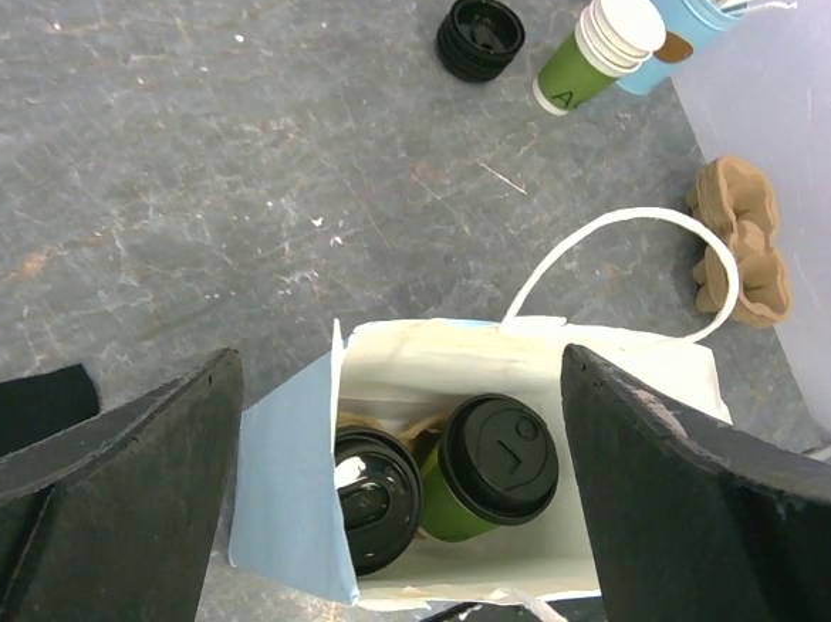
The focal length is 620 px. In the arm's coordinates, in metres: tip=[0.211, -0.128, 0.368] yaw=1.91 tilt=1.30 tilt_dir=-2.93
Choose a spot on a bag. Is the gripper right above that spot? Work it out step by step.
Bag: pixel (412, 365)
Where the gripper would land: (200, 478)
Offset right in the picture ≈ 0.092 m
Offset up in the picture ≈ 0.054 m
Picture right, in the arm's axes = (cos(yaw), sin(yaw)) = (cos(1.91), sin(1.91)) = (-0.333, 0.943)
Picture up, in the arm's axes = (-sin(yaw), cos(yaw)) = (-0.943, -0.333)
Move = offset right * picture right + offset up * picture up = 0.092 * (-0.333, 0.943) + 0.054 * (-0.943, -0.333) = (-0.082, 0.069) m
Goal = tip + move = (0.211, -0.128) + (-0.082, 0.069) = (0.129, -0.059) m
Distance to move = sqrt((-0.082)^2 + 0.069^2) = 0.107 m
Lined up (within 0.02 m)? 0.107 >= 0.02, so no
